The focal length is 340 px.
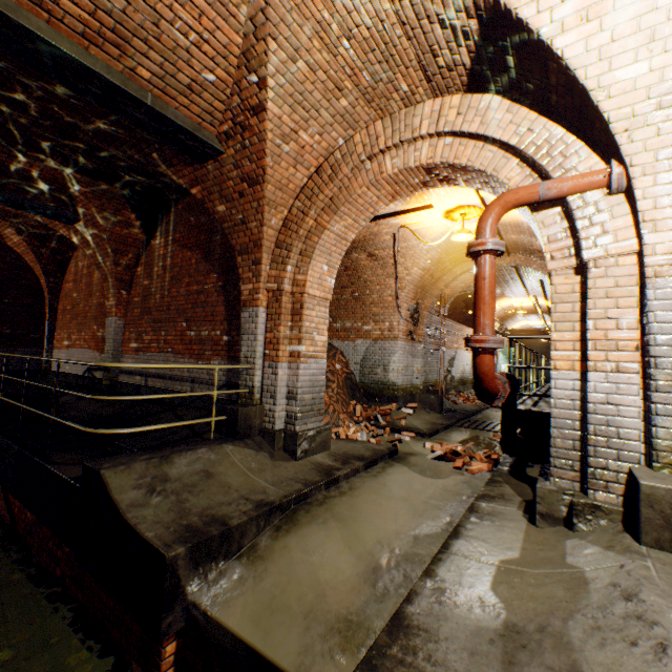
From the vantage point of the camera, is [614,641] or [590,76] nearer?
[614,641]

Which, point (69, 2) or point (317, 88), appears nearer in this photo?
point (69, 2)

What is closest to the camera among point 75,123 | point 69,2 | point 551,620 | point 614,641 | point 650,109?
point 614,641

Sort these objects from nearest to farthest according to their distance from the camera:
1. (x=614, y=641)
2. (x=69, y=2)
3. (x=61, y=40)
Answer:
(x=614, y=641) < (x=69, y=2) < (x=61, y=40)

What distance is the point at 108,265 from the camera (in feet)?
26.4

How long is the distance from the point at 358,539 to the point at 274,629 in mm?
1053

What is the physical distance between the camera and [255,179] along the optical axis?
479cm

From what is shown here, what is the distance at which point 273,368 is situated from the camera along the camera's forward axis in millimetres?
5199

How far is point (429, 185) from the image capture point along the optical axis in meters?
4.76

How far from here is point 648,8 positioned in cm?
240

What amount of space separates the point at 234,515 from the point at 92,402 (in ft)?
20.3

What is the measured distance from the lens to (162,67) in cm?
361

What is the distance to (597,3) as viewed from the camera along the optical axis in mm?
2482

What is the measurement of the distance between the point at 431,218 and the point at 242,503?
20.7ft

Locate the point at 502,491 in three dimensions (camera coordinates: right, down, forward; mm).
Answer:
(2078, 1947, 4195)

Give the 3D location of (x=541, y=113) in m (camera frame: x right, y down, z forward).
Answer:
(2.06, -2.23, 3.37)

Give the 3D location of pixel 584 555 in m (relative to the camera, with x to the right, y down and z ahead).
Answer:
(1.84, 1.63, 2.48)

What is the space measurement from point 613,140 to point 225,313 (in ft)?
18.4

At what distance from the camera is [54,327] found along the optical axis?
10.9 metres

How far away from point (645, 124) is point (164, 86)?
15.4ft

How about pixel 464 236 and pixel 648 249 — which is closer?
pixel 648 249

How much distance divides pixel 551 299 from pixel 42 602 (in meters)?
6.13

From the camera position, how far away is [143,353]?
7.66m
